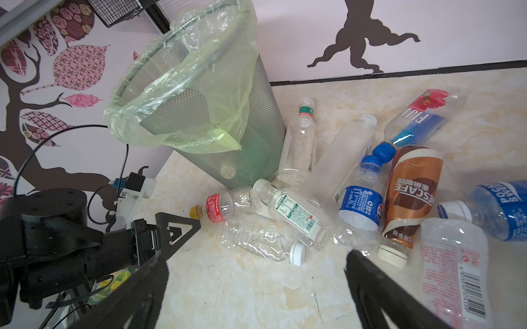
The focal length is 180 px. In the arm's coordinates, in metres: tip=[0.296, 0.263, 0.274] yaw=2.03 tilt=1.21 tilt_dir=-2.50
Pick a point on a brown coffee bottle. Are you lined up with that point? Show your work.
Brown coffee bottle: pixel (410, 193)
Where the gripper would land, going straight down: (328, 299)
Offset right in the picture ≈ 0.144 m
Offset up in the picture ≈ 0.103 m
Picture right, in the arm's axes = (cos(yaw), sin(yaw)) = (cos(2.03), sin(2.03)) = (-0.443, 0.896)
Picture up, in the arm's axes = (-sin(yaw), cos(yaw)) = (-0.896, -0.443)
Move = offset right × picture right + offset up × picture up = 0.144 × (-0.443, 0.896) + 0.103 × (-0.896, -0.443) = (-0.156, 0.083) m
Target = tip + move = (0.296, 0.263) + (-0.156, 0.083) = (0.140, 0.346) m
Distance to move = √((-0.156)² + 0.083²) = 0.177 m
Lined up (within 0.02 m)? 0.177 ≥ 0.02, so no
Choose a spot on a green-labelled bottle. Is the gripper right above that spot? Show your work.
Green-labelled bottle: pixel (296, 217)
Where the gripper would land, going straight down: (328, 299)
Offset right in the picture ≈ -0.017 m
Offset up in the picture ≈ 0.100 m
Picture right, in the arm's axes = (cos(yaw), sin(yaw)) = (cos(2.03), sin(2.03)) = (-0.443, 0.896)
Picture up, in the arm's axes = (-sin(yaw), cos(yaw)) = (-0.896, -0.443)
Move = offset right × picture right + offset up × picture up = -0.017 × (-0.443, 0.896) + 0.100 × (-0.896, -0.443) = (-0.082, -0.060) m
Target = tip + move = (0.296, 0.263) + (-0.082, -0.060) = (0.214, 0.203) m
Distance to move = √((-0.082)² + (-0.060)²) = 0.102 m
Lined up (within 0.02 m)? 0.102 ≥ 0.02, so no
